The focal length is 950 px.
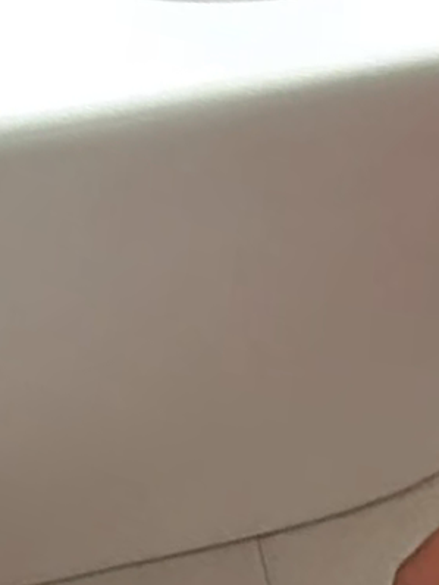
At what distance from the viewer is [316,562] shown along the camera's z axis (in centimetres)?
57.7

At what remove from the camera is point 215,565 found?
0.567m

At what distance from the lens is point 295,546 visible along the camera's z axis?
0.579 metres

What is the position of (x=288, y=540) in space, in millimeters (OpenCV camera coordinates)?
(41, 148, 579)

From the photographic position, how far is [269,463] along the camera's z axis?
55.9cm

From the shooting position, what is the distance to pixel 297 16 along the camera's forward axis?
0.293 metres

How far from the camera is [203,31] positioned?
0.295 metres

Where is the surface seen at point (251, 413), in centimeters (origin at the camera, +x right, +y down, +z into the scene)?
(1.8, 6.8, 53.8)

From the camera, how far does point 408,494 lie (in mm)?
600

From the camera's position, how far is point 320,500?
0.583 meters

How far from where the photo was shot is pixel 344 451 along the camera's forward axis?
568mm
